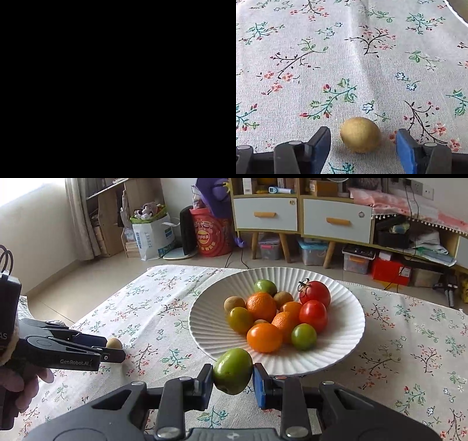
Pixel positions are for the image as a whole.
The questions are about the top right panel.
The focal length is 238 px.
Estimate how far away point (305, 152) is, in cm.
10.5
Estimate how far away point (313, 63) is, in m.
0.225
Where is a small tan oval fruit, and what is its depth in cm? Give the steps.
Position in the image: (359, 135)
Edges: (339, 135), (381, 135)
Size in the image = 381 - 339 = 42 px
Physical size ≈ 2.8 cm
Depth = focal length * physical size / size in the image = 238 * 2.8 / 42 = 15.9 cm
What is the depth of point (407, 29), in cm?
26.5
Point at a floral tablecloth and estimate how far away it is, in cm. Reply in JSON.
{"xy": [306, 57], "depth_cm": 23.0}
